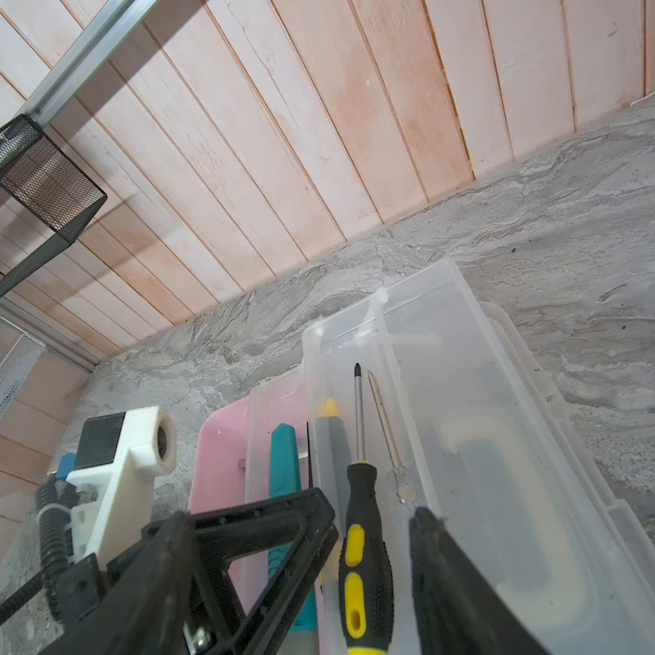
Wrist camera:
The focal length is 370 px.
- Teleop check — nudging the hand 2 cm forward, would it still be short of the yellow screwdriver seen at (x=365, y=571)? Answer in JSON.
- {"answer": true}
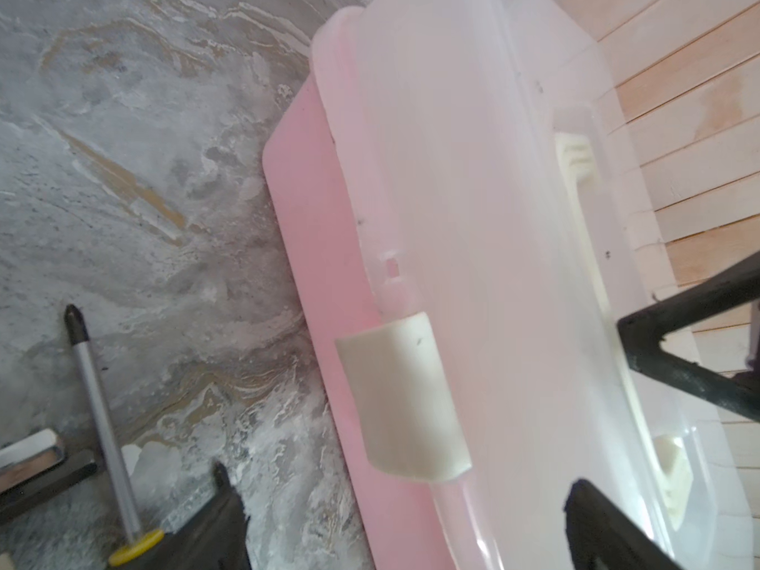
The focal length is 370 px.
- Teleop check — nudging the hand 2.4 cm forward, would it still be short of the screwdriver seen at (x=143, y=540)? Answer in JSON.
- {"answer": false}
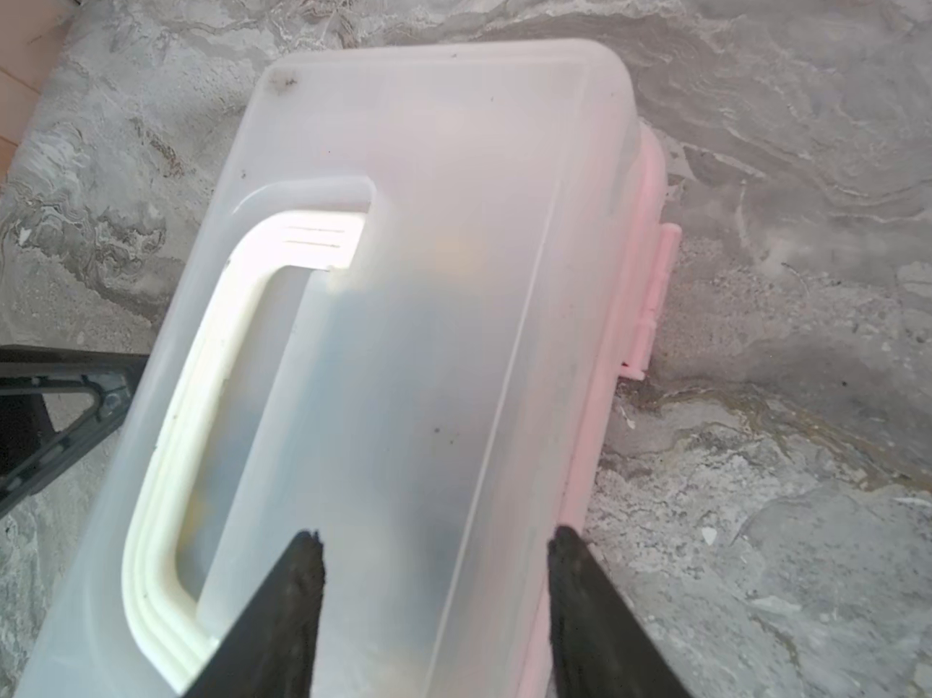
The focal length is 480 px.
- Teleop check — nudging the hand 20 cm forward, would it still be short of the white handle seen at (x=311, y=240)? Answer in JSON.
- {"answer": false}
